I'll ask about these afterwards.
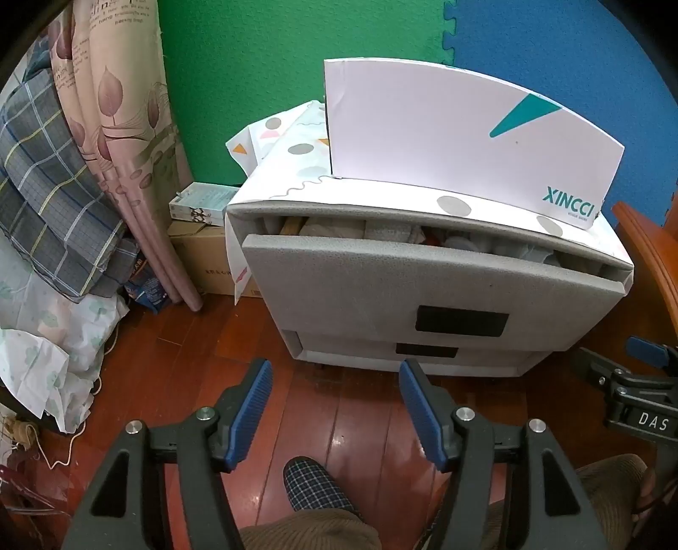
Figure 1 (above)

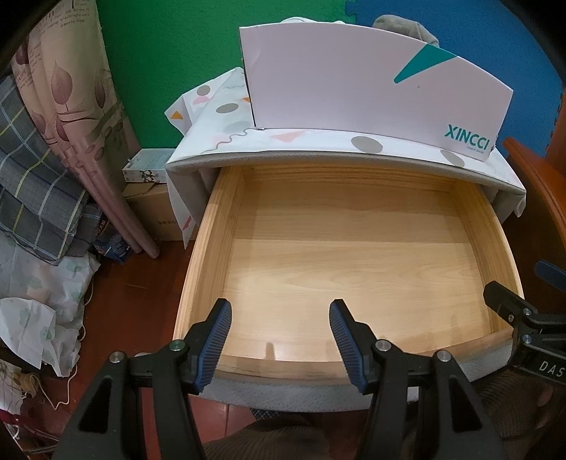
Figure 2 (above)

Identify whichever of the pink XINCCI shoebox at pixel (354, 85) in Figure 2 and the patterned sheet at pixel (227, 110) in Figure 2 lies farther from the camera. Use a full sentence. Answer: Of the two, the pink XINCCI shoebox at pixel (354, 85) in Figure 2 and the patterned sheet at pixel (227, 110) in Figure 2, the farther is the patterned sheet.
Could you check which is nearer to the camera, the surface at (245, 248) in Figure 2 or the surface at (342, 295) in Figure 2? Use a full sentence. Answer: Comparing the surface at (245, 248) in Figure 2 with the surface at (342, 295) in Figure 2, the nearer to the camera is the surface at (342, 295) in Figure 2.
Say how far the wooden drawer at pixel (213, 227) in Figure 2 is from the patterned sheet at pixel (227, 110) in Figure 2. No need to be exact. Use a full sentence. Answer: The real-world distance between the wooden drawer at pixel (213, 227) in Figure 2 and the patterned sheet at pixel (227, 110) in Figure 2 is approximately 16 cm.
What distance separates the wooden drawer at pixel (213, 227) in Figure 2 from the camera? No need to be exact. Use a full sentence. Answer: Along the camera's viewing axis, the wooden drawer at pixel (213, 227) in Figure 2 is 23 cm out.
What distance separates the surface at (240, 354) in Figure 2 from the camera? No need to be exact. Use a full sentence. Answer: The range from the camera to the surface at (240, 354) in Figure 2 is 22 cm.
